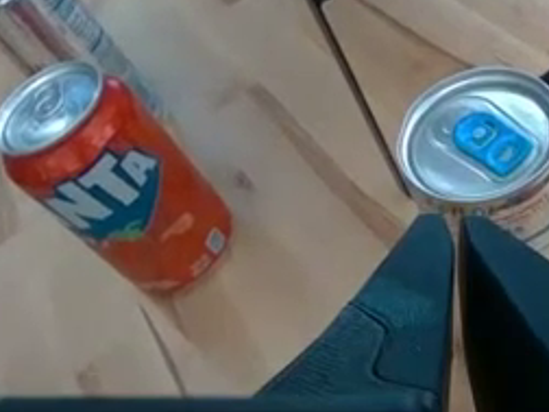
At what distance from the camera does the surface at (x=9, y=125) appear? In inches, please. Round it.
13 inches
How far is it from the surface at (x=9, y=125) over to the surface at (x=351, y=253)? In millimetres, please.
170 millimetres
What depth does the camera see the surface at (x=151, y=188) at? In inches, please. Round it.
14 inches
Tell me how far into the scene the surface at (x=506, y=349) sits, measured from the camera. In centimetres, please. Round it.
7 centimetres
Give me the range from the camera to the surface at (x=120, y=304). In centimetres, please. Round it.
42 centimetres
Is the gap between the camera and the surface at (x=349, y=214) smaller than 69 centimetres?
Yes
